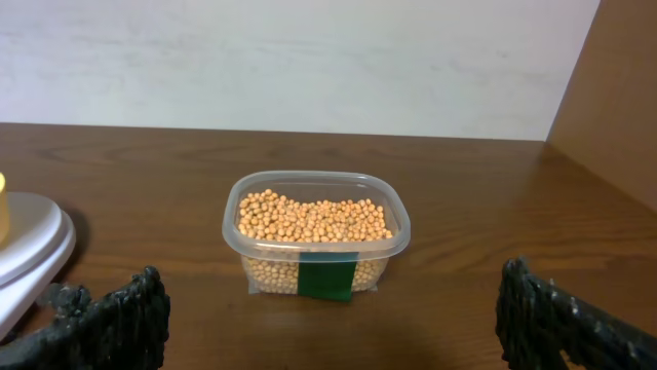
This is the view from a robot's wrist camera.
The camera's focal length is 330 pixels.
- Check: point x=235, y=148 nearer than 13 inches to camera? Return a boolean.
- false
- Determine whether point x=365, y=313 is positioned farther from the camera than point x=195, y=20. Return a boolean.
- false
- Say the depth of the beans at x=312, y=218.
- approx. 11.8 inches
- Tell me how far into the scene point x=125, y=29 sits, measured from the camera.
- approx. 19.7 inches
